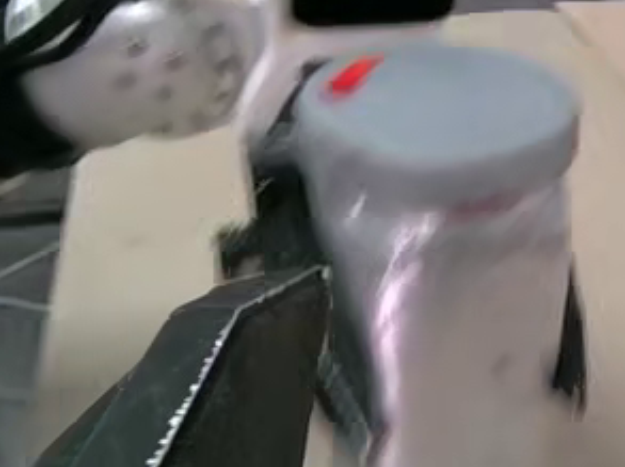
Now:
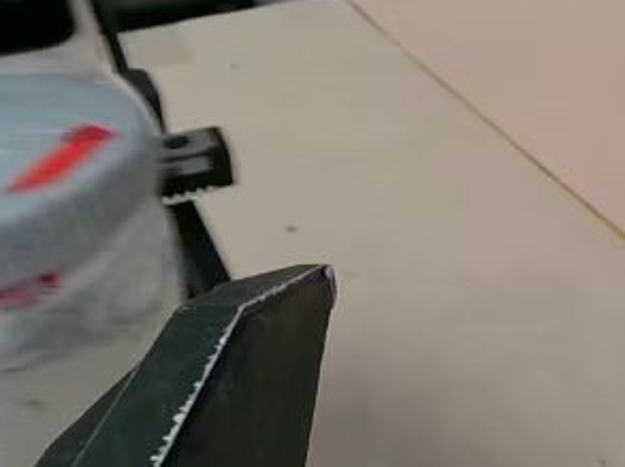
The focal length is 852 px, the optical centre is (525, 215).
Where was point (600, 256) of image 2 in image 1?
out of view
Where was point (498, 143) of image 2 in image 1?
out of view
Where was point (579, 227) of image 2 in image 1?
out of view
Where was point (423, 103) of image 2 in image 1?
out of view
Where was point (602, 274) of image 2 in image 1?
out of view
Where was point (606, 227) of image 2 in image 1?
out of view
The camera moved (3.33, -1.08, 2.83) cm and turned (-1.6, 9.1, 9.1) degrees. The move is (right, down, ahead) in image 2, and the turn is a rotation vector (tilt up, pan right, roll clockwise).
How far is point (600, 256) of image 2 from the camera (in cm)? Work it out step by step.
Match in image 1: out of view, so can't triangulate
Depth by eye ≈ 43.6 cm
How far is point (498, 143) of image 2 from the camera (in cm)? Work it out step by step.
Match in image 1: out of view, so can't triangulate
Depth by eye ≈ 53.1 cm
